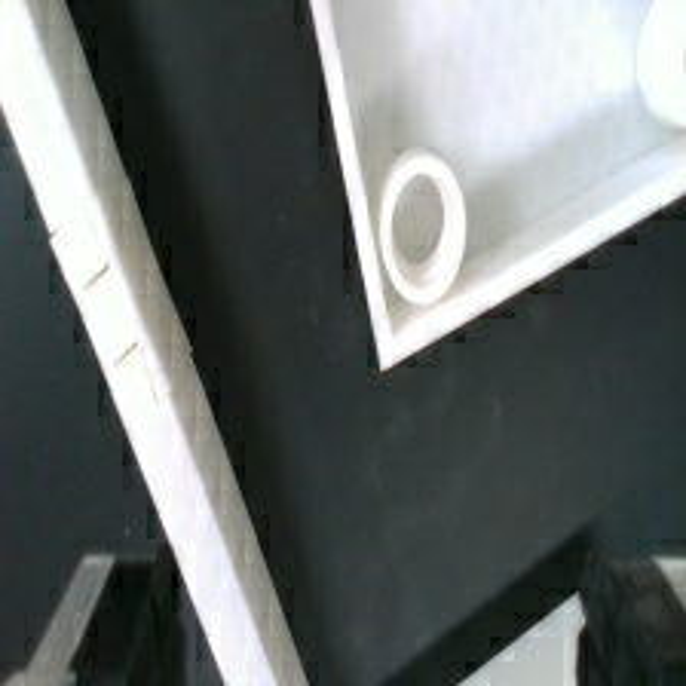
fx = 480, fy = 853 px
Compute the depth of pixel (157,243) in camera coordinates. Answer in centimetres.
21.3 cm

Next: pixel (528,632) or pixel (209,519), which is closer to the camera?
pixel (209,519)

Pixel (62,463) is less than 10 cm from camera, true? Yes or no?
no

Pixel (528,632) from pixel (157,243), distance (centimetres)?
20.8 cm

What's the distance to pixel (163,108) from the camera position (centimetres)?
20.4 cm

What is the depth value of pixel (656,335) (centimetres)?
22.5 cm

